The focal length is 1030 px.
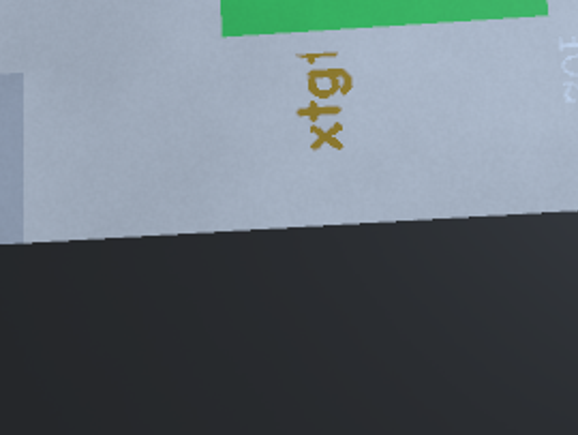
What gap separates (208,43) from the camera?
19.0 cm

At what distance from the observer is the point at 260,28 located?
0.19 metres

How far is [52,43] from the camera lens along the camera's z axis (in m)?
0.19

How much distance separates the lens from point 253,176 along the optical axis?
18.5 centimetres

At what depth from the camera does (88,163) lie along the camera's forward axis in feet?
0.62

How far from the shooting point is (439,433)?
17.6 centimetres
